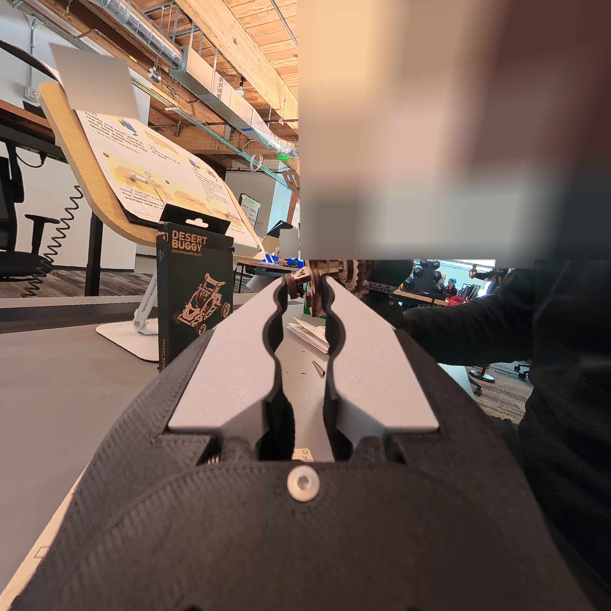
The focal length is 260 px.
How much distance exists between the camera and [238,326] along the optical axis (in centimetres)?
9.5

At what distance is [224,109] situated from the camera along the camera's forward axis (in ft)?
11.61

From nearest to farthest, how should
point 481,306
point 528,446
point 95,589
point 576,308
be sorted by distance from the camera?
point 95,589
point 576,308
point 528,446
point 481,306

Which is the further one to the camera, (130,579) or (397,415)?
(397,415)

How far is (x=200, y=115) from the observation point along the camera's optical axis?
194.18 inches

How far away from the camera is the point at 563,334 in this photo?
0.27 metres

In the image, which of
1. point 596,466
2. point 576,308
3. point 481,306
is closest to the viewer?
point 596,466

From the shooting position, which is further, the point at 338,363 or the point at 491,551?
the point at 338,363

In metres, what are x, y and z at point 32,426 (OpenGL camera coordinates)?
(-0.215, -0.095, -0.202)

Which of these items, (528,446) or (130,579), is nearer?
(130,579)

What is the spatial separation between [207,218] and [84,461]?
0.28 m

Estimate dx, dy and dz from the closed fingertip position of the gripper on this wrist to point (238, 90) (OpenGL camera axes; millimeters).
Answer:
(-1054, 3384, -3902)

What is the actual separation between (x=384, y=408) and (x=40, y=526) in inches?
7.99

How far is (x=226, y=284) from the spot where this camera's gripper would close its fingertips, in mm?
234

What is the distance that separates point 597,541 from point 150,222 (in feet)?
1.67

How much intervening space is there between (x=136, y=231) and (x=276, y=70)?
15.717 ft

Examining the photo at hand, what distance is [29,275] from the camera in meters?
1.27

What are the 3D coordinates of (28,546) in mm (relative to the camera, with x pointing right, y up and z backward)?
(-141, -123, -131)

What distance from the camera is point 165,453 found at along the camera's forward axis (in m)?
0.06

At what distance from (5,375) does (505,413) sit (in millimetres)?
2718

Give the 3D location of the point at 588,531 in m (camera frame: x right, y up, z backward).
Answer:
(0.224, -0.179, -0.203)

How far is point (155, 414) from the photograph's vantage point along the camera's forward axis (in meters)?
0.07

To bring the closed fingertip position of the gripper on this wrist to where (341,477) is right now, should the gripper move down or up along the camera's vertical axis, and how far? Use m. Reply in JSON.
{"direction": "down", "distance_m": 0.049}

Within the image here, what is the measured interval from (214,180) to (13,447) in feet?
1.70

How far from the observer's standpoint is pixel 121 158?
335 millimetres

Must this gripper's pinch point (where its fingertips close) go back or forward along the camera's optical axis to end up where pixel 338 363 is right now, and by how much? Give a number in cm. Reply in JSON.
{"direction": "back", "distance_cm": 7.2}

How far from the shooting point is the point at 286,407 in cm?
29.2
